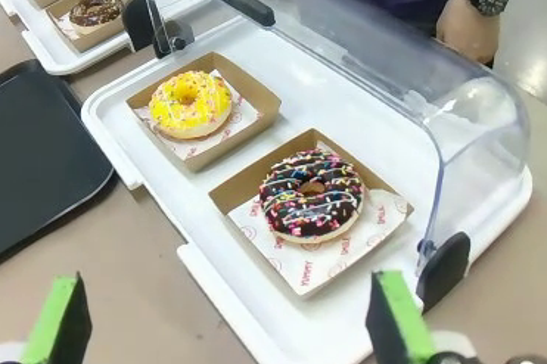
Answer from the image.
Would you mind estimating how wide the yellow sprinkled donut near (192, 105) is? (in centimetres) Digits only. 9.2
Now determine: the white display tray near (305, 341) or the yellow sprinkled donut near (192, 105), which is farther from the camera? yellow sprinkled donut
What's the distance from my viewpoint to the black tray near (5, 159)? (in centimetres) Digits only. 64.9
